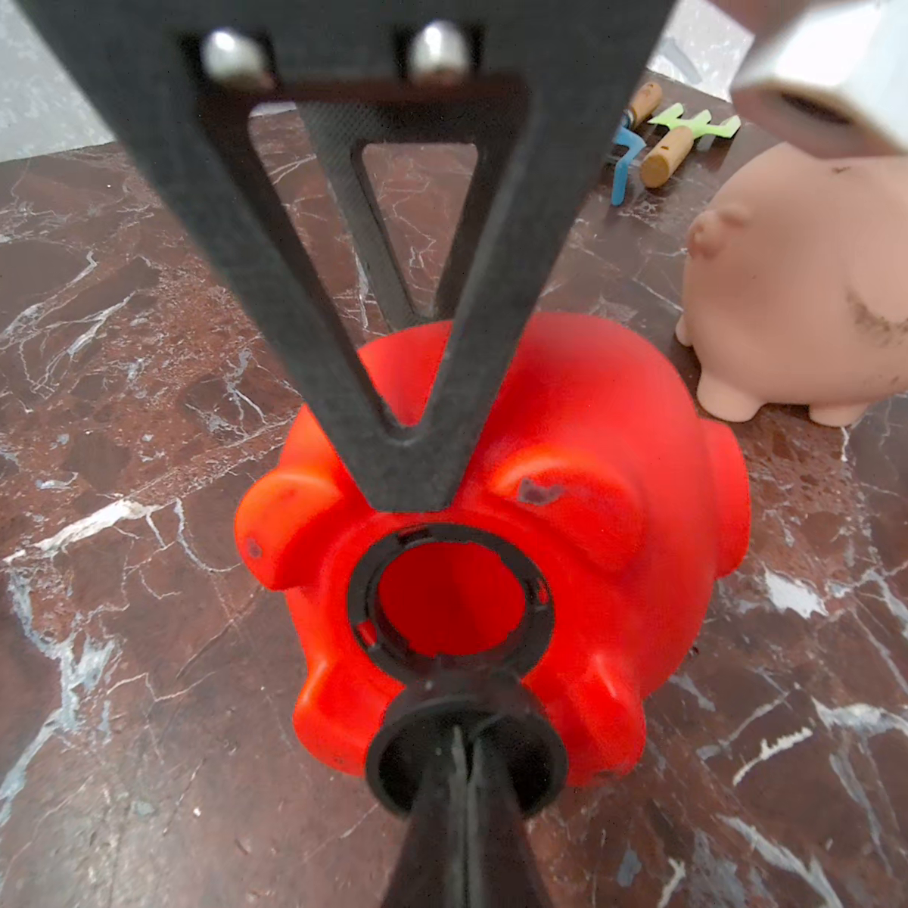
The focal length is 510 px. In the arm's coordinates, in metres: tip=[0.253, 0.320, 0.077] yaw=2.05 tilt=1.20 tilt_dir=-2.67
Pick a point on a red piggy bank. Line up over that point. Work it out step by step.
Red piggy bank: at (585, 540)
Where the gripper would land: (463, 749)
Gap right in the image: about 0.021 m
Gap up in the image: about 0.024 m
Image right, in the arm's axes = (cos(yaw), sin(yaw)) = (cos(2.05), sin(2.05)) = (-0.461, 0.887)
Image up, in the arm's axes = (-sin(yaw), cos(yaw)) = (-0.887, -0.461)
Move = gap right * image right + gap up * image up = 0.021 * (-0.461, 0.887) + 0.024 * (-0.887, -0.461) = (-0.031, 0.008) m
Target = tip + move = (0.253, 0.320) + (-0.031, 0.008) = (0.222, 0.328) m
Length of the move = sqrt((-0.031)^2 + 0.008^2) = 0.032 m
Lined up before moving (within 0.02 m)? 0.032 >= 0.02, so no
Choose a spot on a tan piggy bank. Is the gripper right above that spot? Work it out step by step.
Tan piggy bank: at (852, 262)
Where the gripper would land: (463, 749)
Gap right in the image: about 0.136 m
Gap up in the image: about 0.142 m
Image right, in the arm's axes = (cos(yaw), sin(yaw)) = (cos(2.05), sin(2.05)) = (-0.461, 0.887)
Image up, in the arm's axes = (-sin(yaw), cos(yaw)) = (-0.887, -0.461)
Move = gap right * image right + gap up * image up = 0.136 * (-0.461, 0.887) + 0.142 * (-0.887, -0.461) = (-0.189, 0.055) m
Target = tip + move = (0.253, 0.320) + (-0.189, 0.055) = (0.064, 0.375) m
Length of the move = sqrt((-0.189)^2 + 0.055^2) = 0.197 m
Lined up (within 0.02 m)? 0.197 >= 0.02, so no
